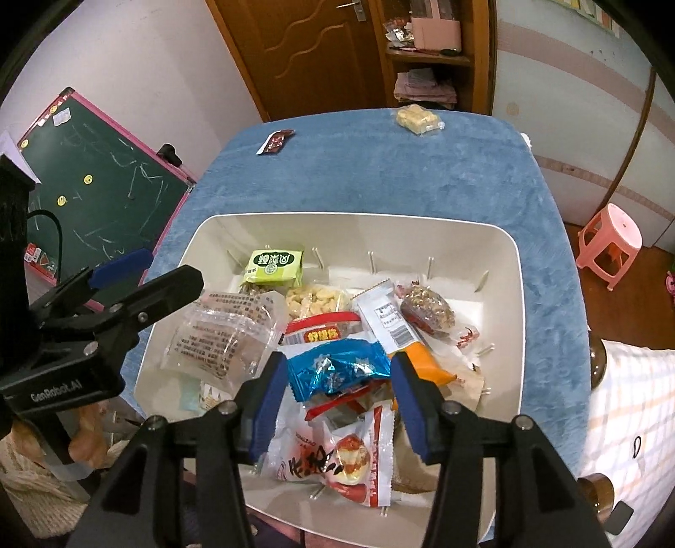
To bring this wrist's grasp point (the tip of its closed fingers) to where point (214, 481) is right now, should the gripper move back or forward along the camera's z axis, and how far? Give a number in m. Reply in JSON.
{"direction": "back", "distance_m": 0.083}

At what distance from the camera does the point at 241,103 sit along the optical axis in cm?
120.4

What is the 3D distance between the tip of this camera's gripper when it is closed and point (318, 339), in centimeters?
8.2

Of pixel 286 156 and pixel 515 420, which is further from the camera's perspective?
pixel 286 156

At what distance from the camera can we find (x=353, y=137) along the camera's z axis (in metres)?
0.408

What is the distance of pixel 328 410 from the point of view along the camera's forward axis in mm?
175

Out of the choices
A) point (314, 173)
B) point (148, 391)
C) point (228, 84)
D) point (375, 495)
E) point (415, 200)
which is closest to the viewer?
point (375, 495)

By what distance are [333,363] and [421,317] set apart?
0.281ft

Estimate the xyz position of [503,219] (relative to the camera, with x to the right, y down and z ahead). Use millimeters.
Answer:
(211, -90, 273)

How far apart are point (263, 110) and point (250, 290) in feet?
5.586

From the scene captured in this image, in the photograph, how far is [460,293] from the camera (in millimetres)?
244

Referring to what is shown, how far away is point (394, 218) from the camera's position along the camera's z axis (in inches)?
7.96

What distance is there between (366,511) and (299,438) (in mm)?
87

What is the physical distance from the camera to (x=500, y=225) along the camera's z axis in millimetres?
270

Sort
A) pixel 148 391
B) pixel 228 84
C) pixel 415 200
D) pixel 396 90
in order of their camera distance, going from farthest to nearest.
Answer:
pixel 228 84 → pixel 396 90 → pixel 415 200 → pixel 148 391

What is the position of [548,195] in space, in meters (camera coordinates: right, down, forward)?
(0.316, -0.143, 0.274)

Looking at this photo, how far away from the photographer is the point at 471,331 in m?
0.197

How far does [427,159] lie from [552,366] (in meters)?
0.332

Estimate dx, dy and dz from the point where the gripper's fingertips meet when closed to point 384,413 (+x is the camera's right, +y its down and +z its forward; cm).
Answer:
(3.3, 5.7, 4.9)

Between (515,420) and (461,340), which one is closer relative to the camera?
(515,420)

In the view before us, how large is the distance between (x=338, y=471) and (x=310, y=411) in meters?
0.049

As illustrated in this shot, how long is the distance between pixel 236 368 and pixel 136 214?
71.1 cm

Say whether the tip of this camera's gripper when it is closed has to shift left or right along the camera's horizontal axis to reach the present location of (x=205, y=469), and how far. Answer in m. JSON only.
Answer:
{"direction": "left", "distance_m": 0.036}

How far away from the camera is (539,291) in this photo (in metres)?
0.224

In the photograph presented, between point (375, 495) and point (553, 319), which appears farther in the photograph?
point (553, 319)

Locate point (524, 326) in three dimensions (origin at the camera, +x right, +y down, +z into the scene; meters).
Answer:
(0.123, 0.024, 0.137)

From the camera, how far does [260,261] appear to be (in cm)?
26.0
